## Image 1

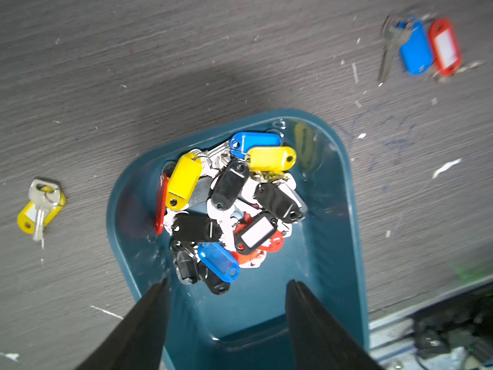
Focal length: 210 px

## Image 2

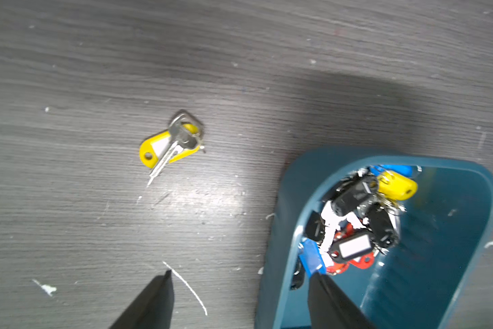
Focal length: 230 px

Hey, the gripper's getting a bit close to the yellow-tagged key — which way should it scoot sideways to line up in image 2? right
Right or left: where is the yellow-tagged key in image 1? left
